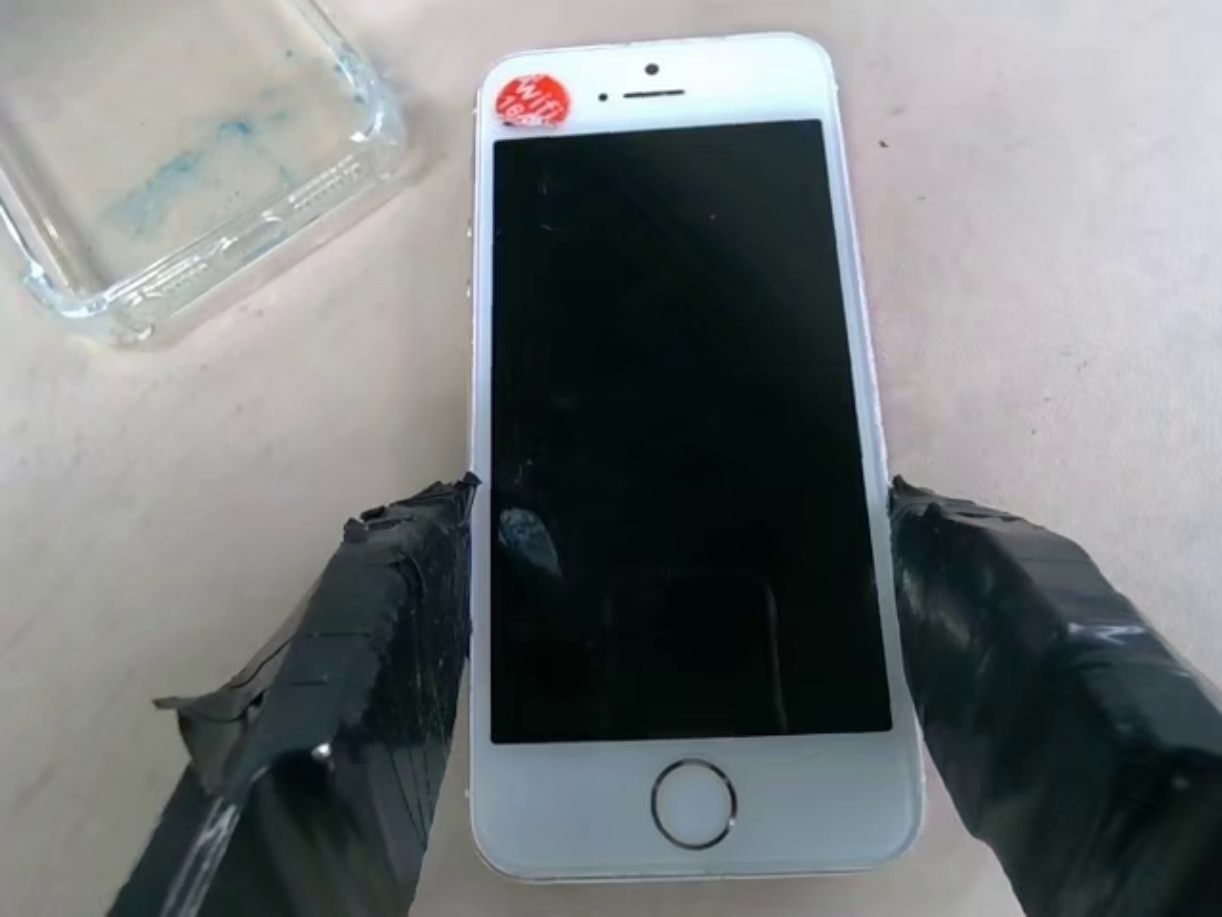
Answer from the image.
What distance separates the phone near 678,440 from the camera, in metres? approx. 0.101 metres
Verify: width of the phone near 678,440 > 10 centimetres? nope
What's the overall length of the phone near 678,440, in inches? approx. 4.7 inches
